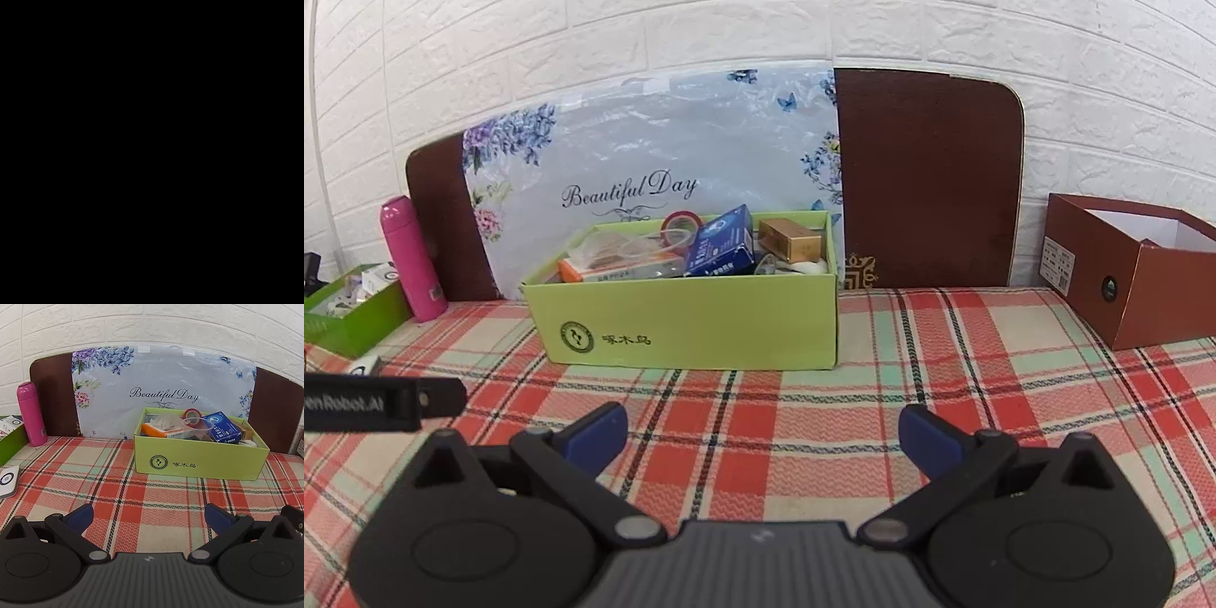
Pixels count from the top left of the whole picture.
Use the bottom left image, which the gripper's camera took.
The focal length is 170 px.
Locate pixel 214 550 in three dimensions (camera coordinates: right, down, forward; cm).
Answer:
(2.6, 3.9, 6.1)

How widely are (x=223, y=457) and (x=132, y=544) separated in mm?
229

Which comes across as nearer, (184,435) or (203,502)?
(203,502)

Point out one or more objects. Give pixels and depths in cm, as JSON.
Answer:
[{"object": "orange box", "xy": [163, 429], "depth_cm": 34.8}, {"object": "light green box", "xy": [200, 463], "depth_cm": 33.4}, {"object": "flowered panel", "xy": [163, 393], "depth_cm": 41.7}, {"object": "pink bottle", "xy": [32, 414], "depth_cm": 40.2}, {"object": "red tape roll", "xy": [193, 414], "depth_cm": 41.9}, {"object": "blue medicine carton", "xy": [223, 429], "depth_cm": 34.0}]

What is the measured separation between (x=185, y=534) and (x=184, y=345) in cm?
41.6

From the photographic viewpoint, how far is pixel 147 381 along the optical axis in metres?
0.402

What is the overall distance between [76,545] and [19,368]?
0.619 metres

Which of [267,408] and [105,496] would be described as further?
[267,408]

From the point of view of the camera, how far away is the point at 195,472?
0.349m

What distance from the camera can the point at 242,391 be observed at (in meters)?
0.392

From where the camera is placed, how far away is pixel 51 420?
478 millimetres

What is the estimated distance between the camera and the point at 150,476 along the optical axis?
1.169 feet

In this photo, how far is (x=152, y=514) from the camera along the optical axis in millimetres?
279

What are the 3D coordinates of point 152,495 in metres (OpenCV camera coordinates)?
(0.001, 0.072, 0.313)

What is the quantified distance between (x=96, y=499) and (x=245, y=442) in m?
0.337

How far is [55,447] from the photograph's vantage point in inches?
17.10

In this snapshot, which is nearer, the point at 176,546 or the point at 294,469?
the point at 176,546

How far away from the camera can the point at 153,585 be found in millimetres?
44
